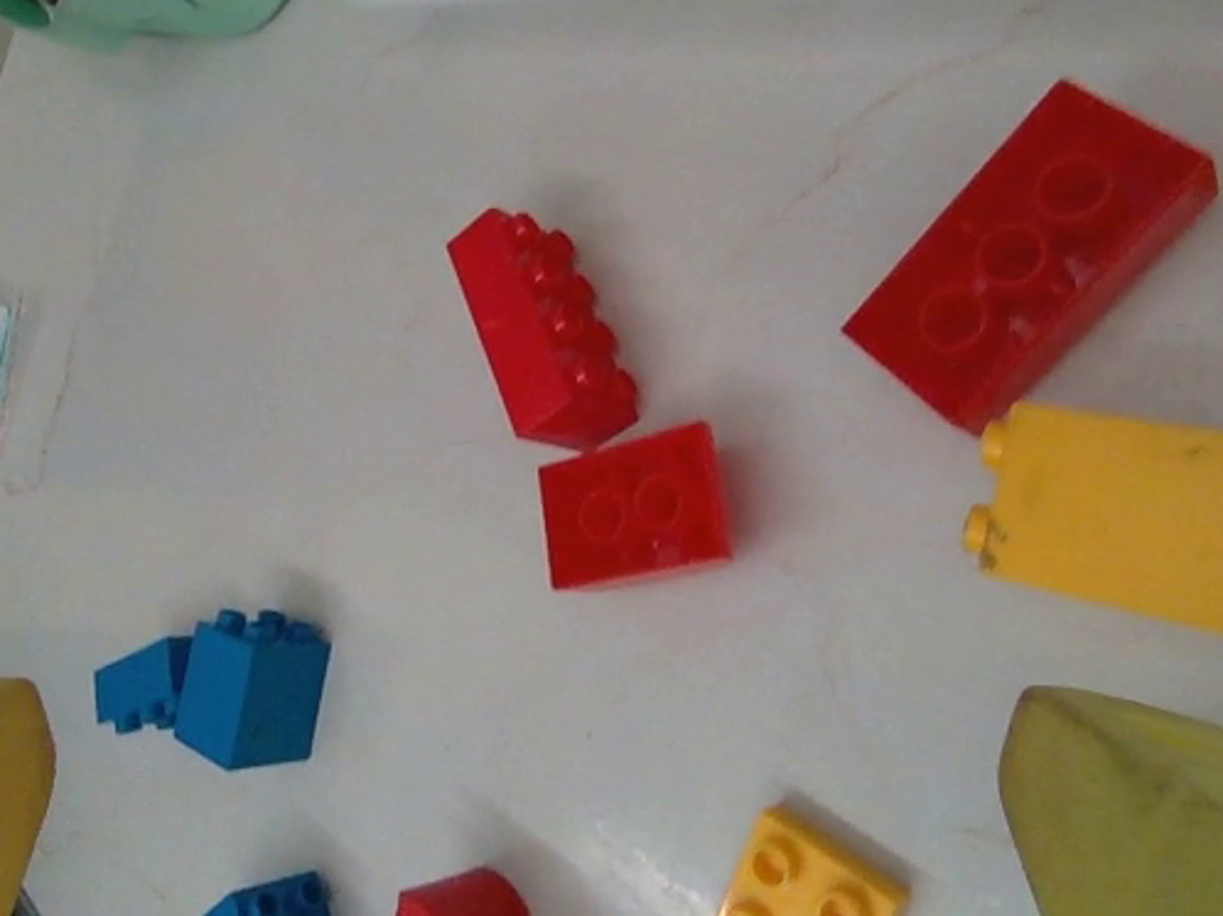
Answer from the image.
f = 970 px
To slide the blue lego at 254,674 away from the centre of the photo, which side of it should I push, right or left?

right

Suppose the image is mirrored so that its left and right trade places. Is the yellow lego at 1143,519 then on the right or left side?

left

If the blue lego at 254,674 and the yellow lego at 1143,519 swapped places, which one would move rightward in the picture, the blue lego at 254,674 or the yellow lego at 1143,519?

the blue lego

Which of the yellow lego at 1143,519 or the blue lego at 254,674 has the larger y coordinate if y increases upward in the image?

the yellow lego

